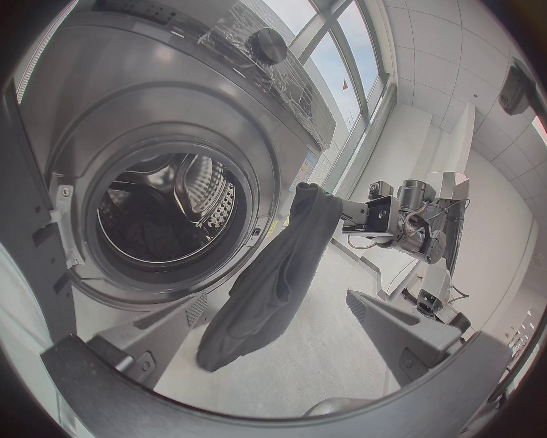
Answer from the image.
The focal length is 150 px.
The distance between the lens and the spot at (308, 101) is 0.246 m.
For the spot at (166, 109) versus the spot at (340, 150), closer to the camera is the spot at (166, 109).
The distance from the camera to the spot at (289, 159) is 0.312 m.
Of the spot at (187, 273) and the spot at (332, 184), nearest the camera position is the spot at (187, 273).
